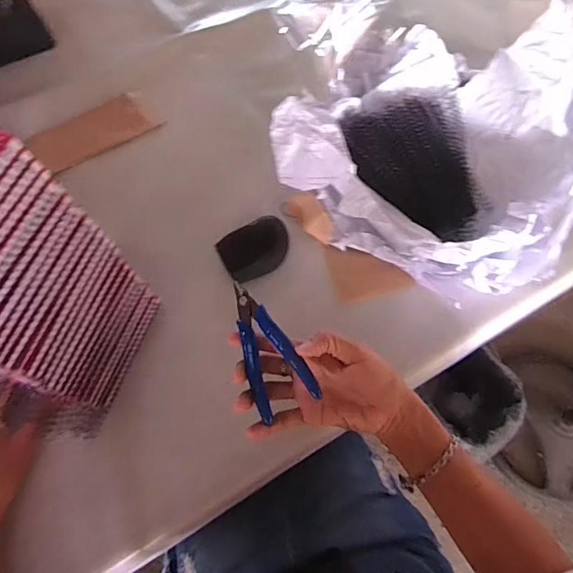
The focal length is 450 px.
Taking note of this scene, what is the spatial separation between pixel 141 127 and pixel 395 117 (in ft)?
1.16

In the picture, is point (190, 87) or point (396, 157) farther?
point (190, 87)

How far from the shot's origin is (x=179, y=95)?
2.161 ft

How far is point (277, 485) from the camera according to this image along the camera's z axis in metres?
0.58

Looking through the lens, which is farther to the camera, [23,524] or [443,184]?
[443,184]

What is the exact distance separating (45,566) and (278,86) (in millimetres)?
623

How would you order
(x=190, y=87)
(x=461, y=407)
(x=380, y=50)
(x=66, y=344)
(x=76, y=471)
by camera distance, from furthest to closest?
(x=461, y=407), (x=190, y=87), (x=380, y=50), (x=76, y=471), (x=66, y=344)

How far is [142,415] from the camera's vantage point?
0.46 metres

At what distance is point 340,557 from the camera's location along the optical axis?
1.585 ft

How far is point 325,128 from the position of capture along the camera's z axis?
0.46 meters

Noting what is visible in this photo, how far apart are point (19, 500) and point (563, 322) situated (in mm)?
1275

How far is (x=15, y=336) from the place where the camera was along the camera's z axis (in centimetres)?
32.3

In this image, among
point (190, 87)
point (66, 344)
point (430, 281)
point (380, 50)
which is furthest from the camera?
point (190, 87)

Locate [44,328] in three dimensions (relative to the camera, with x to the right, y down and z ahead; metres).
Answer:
(-0.189, 0.033, 0.349)

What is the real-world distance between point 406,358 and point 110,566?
0.35 meters

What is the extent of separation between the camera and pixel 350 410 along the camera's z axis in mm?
389

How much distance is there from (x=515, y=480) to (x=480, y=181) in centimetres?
87.6

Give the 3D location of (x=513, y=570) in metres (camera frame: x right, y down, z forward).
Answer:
(0.186, 0.233, 0.365)

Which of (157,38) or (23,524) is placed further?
(157,38)

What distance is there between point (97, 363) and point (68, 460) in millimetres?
96

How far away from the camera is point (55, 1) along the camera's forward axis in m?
0.75

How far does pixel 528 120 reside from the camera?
0.50 metres

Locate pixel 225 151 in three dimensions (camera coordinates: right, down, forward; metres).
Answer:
(-0.083, -0.185, 0.611)
